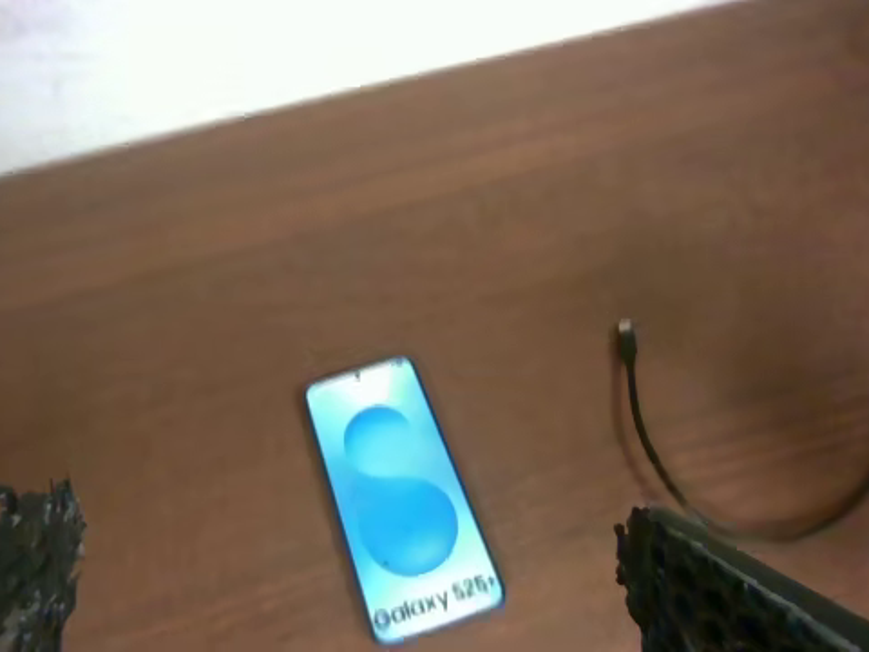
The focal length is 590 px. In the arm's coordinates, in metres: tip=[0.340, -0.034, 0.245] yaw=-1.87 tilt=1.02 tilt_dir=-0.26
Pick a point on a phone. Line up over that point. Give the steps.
Phone: pixel (422, 562)
Going straight down, the gripper lands at: (393, 647)
Gap right in the image ~ 0.018 m
Gap up in the image ~ 0.041 m
Image right, in the arm's axes = (cos(yaw), sin(yaw)) = (cos(-1.87), sin(-1.87)) = (-0.295, -0.956)
Image up, in the arm's axes = (-sin(yaw), cos(yaw)) = (0.956, -0.295)
Move = gap right * image right + gap up * image up = 0.018 * (-0.295, -0.956) + 0.041 * (0.956, -0.295) = (0.034, -0.029) m
Target = tip + move = (0.340, -0.034) + (0.034, -0.029) = (0.374, -0.063) m
Distance to move = sqrt(0.034**2 + (-0.029)**2) = 0.045 m
Lined up before moving (within 0.02 m)? 0.045 >= 0.02, so no
